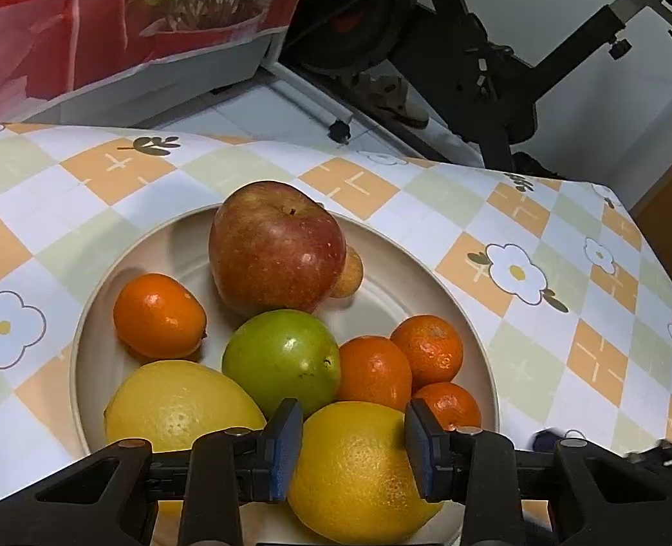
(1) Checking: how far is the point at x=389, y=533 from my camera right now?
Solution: 13.8 cm
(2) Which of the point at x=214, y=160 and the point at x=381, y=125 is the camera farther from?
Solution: the point at x=381, y=125
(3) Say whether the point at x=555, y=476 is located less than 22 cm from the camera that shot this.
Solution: yep
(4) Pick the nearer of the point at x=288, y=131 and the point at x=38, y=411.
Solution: the point at x=38, y=411
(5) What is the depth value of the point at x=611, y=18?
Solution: 76.6 cm
